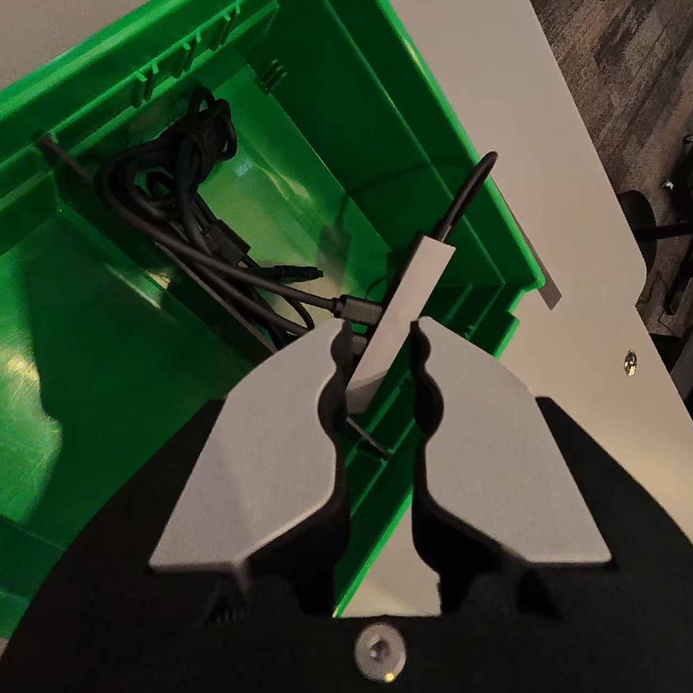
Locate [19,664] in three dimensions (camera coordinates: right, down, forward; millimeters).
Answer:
(-39, 39, 57)

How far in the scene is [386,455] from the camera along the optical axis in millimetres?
233

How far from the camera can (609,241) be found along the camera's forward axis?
47.3cm

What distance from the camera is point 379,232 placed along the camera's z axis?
31.3 cm

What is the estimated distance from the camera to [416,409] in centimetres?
10.6

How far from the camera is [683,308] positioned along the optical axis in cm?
205.2

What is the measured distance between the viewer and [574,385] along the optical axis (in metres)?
0.453

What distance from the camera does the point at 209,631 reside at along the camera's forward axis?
54 mm

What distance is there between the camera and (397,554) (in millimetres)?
342

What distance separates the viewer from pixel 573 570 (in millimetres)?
59

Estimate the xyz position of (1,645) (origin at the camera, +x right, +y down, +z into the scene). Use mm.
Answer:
(-163, 145, 226)

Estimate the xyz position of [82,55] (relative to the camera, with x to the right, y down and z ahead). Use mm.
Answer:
(-78, -88, 142)
